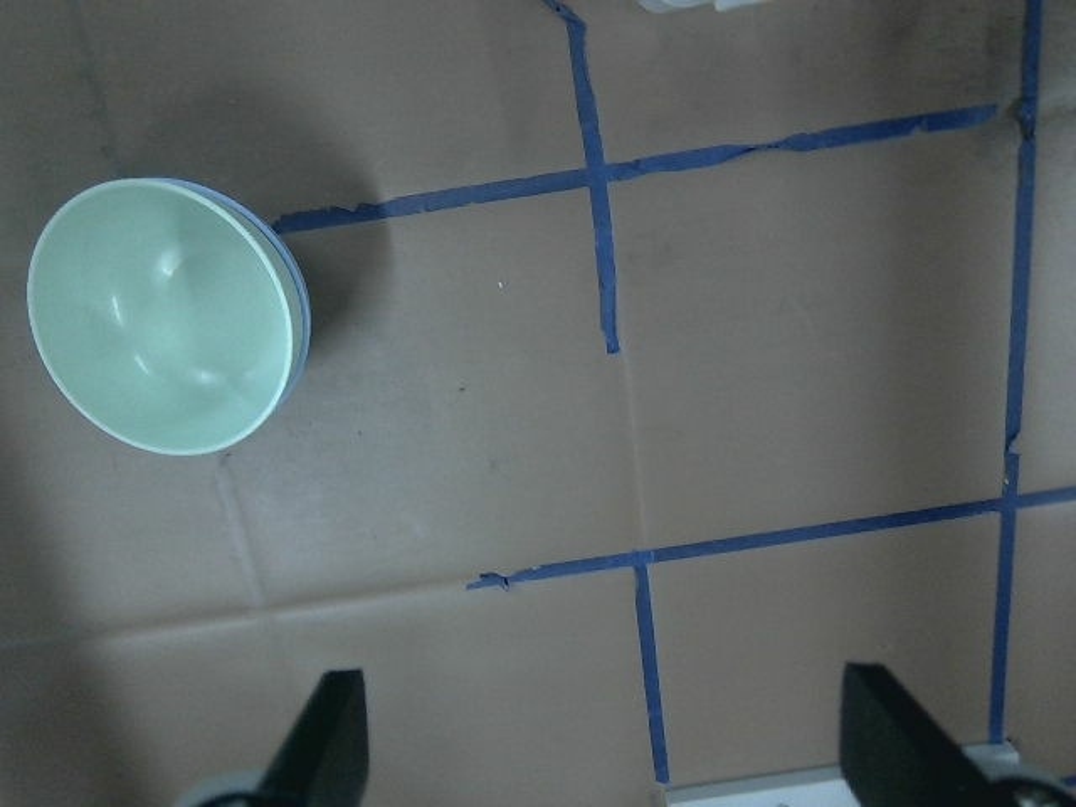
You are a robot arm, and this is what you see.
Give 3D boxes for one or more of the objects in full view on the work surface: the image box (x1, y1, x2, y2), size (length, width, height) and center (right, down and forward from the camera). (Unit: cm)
light green bowl: [27, 180, 309, 456]; [13.5, 13.3, 7.1]; [-18.4, -4.6, 40.5] cm

